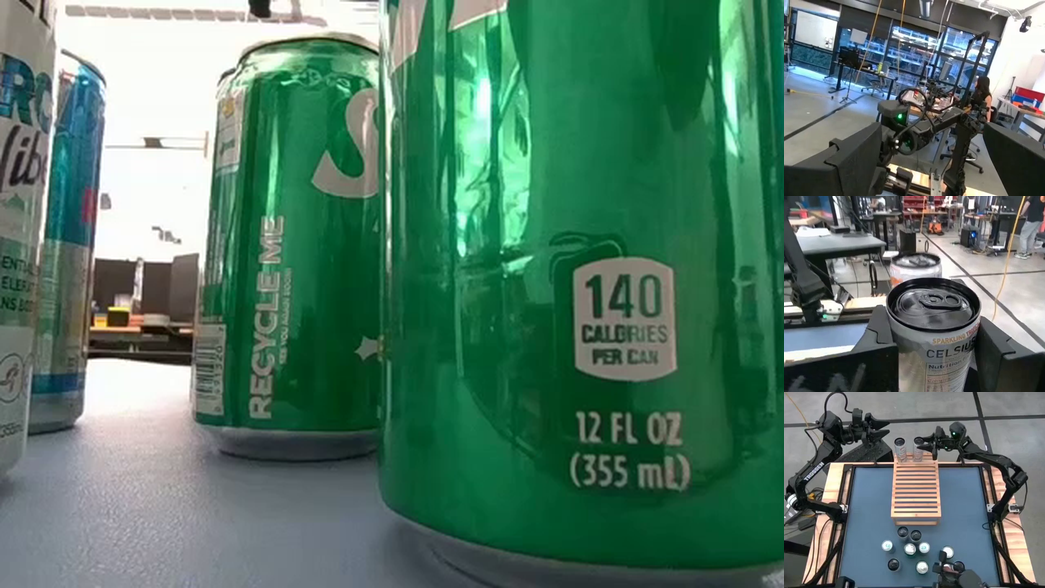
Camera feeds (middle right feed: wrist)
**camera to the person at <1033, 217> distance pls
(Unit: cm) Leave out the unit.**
354.9

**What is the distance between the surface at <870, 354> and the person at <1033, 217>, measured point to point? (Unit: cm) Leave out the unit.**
463.8

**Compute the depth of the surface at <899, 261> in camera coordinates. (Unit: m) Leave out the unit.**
0.184

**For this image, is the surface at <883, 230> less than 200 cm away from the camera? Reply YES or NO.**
NO

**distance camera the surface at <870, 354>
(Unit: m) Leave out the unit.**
0.054

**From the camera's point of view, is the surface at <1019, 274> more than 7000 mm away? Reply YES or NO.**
NO

